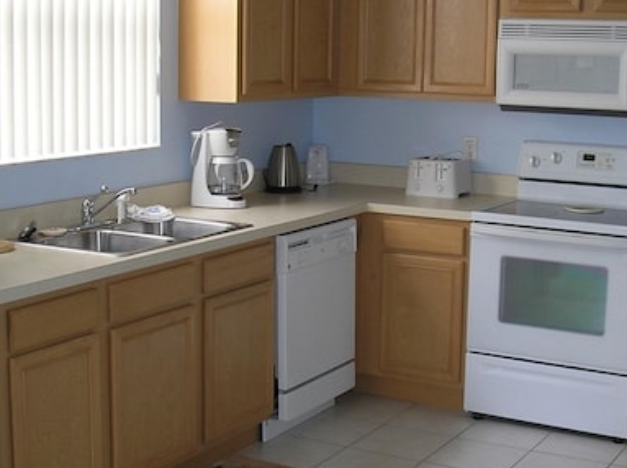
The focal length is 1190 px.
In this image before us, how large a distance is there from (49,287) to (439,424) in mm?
2144

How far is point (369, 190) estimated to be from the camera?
5.72 m

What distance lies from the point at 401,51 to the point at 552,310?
1.40 m

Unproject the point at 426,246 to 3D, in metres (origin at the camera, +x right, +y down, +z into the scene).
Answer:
(0.49, 0.05, 5.18)

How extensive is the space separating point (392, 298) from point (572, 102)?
45.8 inches

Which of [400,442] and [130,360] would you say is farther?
[400,442]

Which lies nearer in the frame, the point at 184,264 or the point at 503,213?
the point at 184,264

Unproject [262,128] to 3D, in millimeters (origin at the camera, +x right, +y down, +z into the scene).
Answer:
(-241, -502, 5647)

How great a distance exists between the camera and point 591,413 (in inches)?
192

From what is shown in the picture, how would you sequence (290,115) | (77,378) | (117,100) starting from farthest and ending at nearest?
1. (290,115)
2. (117,100)
3. (77,378)

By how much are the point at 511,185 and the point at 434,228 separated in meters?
0.59

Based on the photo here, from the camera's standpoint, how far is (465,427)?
5.03m

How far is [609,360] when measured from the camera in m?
4.82

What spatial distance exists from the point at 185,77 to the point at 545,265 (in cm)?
169

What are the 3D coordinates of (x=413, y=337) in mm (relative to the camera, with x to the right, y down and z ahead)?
(445, 463, 5281)

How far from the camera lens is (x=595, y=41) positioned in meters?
4.91

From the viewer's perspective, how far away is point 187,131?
201 inches

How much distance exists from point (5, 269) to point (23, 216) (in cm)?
63

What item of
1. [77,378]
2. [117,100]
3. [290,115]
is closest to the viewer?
[77,378]

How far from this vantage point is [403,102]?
5.79 meters

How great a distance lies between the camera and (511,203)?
17.4ft

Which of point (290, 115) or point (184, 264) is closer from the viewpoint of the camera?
point (184, 264)

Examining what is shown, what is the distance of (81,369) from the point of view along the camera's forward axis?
3718mm
